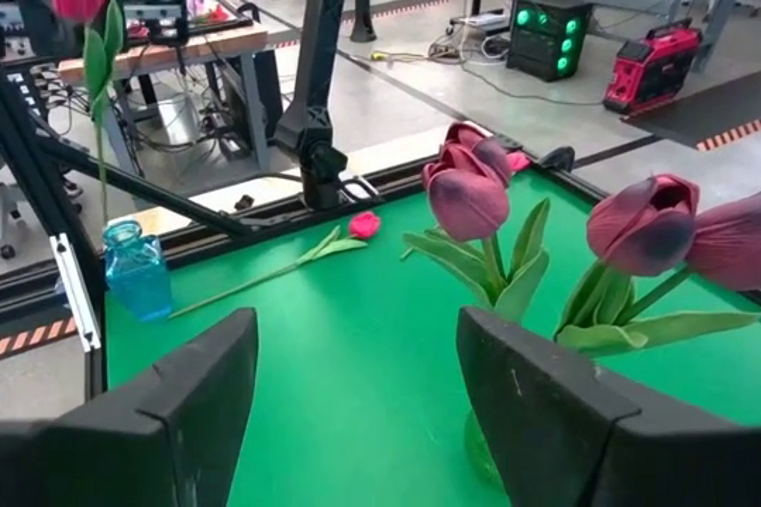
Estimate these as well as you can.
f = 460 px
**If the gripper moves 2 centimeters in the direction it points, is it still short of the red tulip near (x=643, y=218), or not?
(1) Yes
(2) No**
(1) Yes

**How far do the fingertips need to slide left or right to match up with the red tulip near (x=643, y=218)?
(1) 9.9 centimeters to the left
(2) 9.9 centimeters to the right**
(2) 9.9 centimeters to the right

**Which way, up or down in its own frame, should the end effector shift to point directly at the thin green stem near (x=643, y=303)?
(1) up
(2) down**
(2) down

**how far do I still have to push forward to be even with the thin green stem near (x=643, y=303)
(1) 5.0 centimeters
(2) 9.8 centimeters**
(2) 9.8 centimeters

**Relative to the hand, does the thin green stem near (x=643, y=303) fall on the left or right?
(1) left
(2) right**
(2) right

